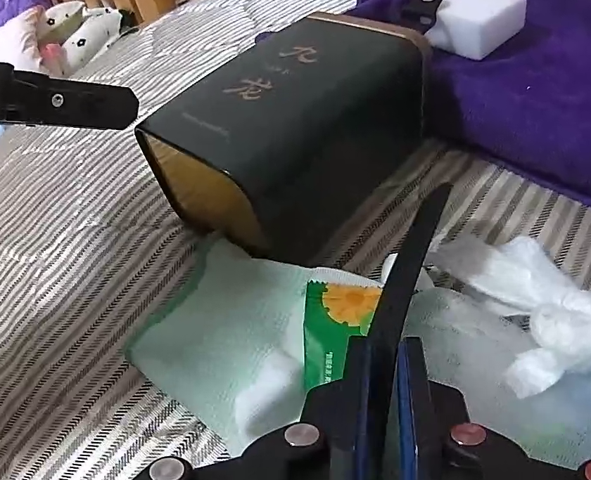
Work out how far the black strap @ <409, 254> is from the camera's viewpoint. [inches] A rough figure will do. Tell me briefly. 5 inches from the camera.
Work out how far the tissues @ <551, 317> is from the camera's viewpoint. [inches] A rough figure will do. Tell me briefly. 4 inches from the camera.
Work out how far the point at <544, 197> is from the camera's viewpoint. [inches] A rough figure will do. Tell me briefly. 7 inches from the camera.
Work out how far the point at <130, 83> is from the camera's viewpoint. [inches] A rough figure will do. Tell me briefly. 14 inches from the camera.
